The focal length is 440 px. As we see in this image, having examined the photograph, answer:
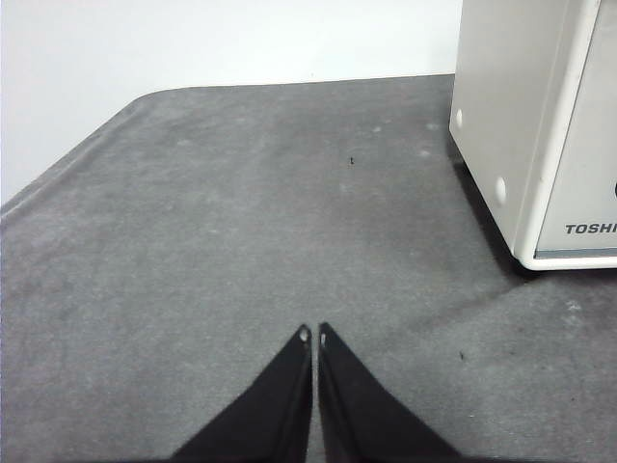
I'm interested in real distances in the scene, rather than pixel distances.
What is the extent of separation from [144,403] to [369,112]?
0.45 m

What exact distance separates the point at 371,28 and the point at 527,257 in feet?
1.65

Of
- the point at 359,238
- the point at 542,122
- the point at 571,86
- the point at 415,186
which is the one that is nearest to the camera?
the point at 571,86

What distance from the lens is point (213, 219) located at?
0.39 m

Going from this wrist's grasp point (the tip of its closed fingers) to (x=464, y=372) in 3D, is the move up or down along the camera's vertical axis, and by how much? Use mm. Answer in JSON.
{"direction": "down", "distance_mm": 51}

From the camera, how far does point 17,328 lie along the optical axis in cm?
29.8

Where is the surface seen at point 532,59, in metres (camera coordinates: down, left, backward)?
(-0.090, -0.113, -0.230)

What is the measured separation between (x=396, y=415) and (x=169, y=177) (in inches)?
17.08

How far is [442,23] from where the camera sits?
64.3 centimetres

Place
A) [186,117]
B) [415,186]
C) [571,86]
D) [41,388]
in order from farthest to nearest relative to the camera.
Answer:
[186,117]
[415,186]
[41,388]
[571,86]

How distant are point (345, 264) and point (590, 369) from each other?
0.16 metres

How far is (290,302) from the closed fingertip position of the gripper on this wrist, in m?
0.17

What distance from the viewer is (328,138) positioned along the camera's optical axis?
0.52 m

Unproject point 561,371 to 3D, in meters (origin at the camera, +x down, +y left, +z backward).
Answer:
(0.076, -0.133, -0.238)

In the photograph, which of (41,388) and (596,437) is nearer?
(596,437)

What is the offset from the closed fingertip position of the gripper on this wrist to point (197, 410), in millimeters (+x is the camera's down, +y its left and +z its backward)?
(69, 64, -103)

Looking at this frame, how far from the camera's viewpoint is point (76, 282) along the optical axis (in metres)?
0.33

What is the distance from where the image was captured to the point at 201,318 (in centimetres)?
29.1

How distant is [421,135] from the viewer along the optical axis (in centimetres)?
50.1

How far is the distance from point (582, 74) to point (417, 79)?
0.50m

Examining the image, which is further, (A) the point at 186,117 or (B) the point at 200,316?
(A) the point at 186,117

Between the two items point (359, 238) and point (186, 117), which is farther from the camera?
point (186, 117)

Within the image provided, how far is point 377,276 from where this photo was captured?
31.2 cm

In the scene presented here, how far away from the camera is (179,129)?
0.57 metres

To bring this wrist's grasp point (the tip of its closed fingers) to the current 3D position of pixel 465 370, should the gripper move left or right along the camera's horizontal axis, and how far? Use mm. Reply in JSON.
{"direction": "right", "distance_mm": 83}

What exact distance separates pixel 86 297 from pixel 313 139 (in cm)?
30.2

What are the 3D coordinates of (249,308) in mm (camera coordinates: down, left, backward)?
(52, 45, -296)
